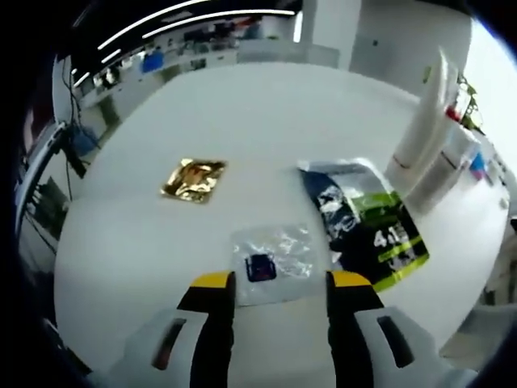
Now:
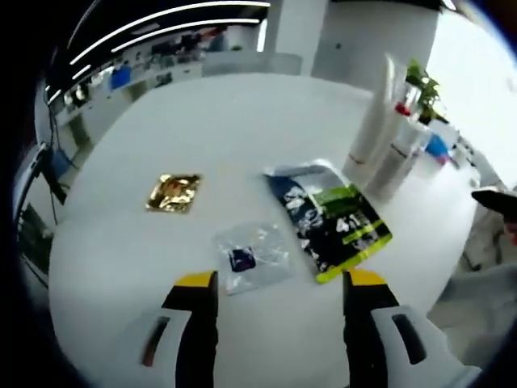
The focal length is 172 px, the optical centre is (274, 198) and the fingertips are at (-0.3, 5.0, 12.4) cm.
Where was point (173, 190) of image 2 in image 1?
[193, 176]
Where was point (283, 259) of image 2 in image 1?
[308, 273]
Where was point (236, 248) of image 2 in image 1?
[256, 253]
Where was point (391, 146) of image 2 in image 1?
[440, 153]
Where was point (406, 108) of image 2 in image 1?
[456, 113]
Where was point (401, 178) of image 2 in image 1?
[445, 190]
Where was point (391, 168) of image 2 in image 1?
[439, 178]
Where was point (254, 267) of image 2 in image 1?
[274, 279]
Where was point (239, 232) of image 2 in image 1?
[262, 233]
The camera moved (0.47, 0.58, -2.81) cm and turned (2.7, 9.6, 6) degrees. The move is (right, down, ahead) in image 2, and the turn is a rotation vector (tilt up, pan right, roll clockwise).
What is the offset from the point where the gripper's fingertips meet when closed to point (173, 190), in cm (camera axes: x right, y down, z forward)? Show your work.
Match in image 1: (193, 176)
Lens distortion: too large to triangulate
Depth by eye ≈ 19.6 cm
Right of the camera ≈ -13.3 cm
Down from the camera ≈ -1.1 cm
Offset = (right, down, depth) − fingertips = (-13.3, -1.1, 19.6) − (-0.3, 5.0, 12.4) = (-13.0, -6.1, 7.2) cm
Is that point where the fingertips would close? no
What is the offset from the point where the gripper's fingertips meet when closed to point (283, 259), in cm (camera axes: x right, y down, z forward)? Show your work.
Match in image 1: (308, 273)
Lens distortion: too large to triangulate
Depth by eye ≈ 15.6 cm
Right of the camera ≈ 0.8 cm
Down from the camera ≈ 5.8 cm
Offset = (right, down, depth) − fingertips = (0.8, 5.8, 15.6) − (-0.3, 5.0, 12.4) = (1.1, 0.8, 3.2) cm
Is that point where the fingertips would close? no
